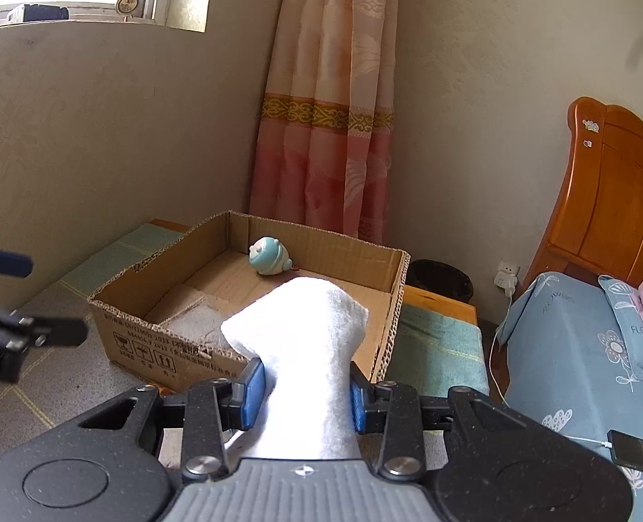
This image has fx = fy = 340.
Verify: the spot at pixel x=47, y=339 has smaller depth from the camera than the spot at pixel x=88, y=515.
No.
the spot at pixel x=422, y=244 or the spot at pixel x=239, y=30 nearer to camera
The spot at pixel x=239, y=30.
What is the distance between the camera and the spot at pixel x=41, y=120?
Approx. 0.285 m.
